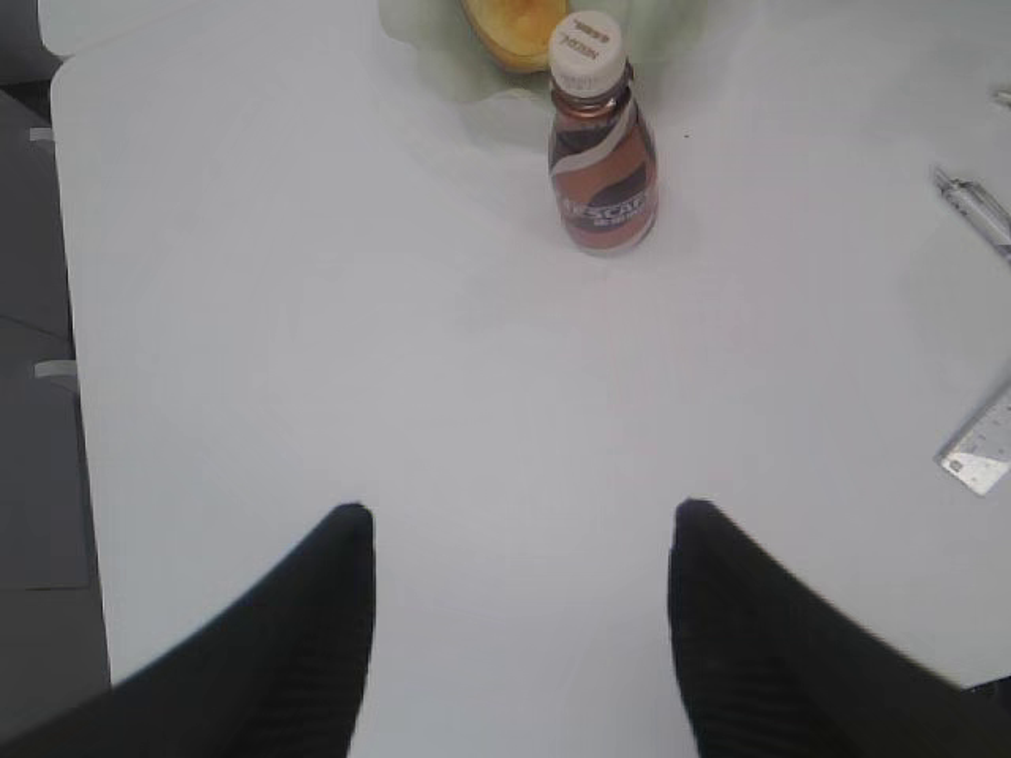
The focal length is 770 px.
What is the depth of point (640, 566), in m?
0.42
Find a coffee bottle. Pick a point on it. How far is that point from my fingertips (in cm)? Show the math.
Where the fingertips would meet: pixel (521, 556), depth ≈ 12.0 cm
Coffee bottle: pixel (602, 157), depth ≈ 37.1 cm
Forward = object depth − fingertip depth = 37.1 − 12.0 = 25.1 cm
Right of the fingertips ≈ 4.3 cm
Down from the fingertips ≈ -12.5 cm
Straight-line distance = √(forward² + right² + down²) = √(25.1² + 4.3² + (-12.5)²) = 28.4 cm
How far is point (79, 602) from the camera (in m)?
1.22
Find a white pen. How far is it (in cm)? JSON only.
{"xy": [973, 204], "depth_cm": 43.5}
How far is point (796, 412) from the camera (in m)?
0.43
